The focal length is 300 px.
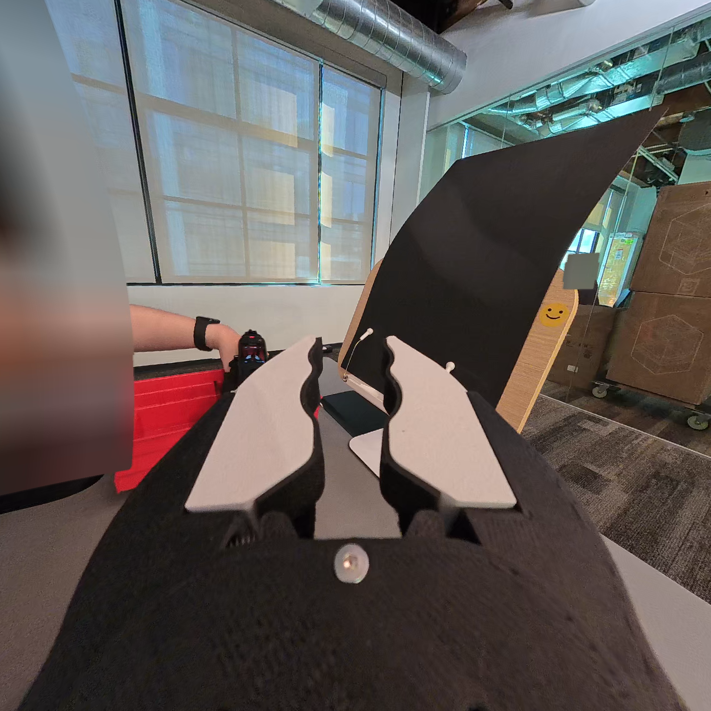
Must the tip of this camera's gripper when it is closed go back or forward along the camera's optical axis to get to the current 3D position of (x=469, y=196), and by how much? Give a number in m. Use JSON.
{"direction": "forward", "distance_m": 0.315}

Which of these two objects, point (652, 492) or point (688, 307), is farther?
point (688, 307)

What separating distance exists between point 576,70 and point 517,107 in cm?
119.4

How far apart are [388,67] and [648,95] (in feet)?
8.432

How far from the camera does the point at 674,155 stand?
462.4 centimetres

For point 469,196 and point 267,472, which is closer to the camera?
point 267,472

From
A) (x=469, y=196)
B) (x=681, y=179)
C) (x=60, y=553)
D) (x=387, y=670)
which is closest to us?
(x=387, y=670)

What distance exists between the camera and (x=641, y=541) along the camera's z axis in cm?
123.0

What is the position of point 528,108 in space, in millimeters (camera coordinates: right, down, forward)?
(1814, -2584, 3118)

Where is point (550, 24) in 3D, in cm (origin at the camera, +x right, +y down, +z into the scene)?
(141.1, -238.9, 215.4)

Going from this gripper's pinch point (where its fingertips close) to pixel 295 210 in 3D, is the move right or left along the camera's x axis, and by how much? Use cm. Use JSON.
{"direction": "left", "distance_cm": 61.3}

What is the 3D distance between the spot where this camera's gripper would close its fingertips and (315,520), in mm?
343

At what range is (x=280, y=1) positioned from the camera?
6.546ft

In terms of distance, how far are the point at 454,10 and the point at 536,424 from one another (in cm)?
375.2

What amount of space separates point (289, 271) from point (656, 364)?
3.240 metres

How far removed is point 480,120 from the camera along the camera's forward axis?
12.835 ft

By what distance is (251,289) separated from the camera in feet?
9.747

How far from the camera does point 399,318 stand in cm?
46.1

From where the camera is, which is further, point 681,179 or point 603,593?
point 681,179

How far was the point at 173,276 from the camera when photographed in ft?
8.669

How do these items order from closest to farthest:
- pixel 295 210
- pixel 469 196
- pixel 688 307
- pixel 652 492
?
pixel 469 196, pixel 652 492, pixel 688 307, pixel 295 210

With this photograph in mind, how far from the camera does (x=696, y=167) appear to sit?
470.1 centimetres

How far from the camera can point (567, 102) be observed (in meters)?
3.215

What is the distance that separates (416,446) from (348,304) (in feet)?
11.834

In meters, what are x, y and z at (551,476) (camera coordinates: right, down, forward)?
(0.045, 0.028, 0.069)

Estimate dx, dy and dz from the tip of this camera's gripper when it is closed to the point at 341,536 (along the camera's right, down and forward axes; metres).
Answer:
(-0.016, 0.239, 0.237)

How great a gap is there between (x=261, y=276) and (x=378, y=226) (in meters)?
1.514
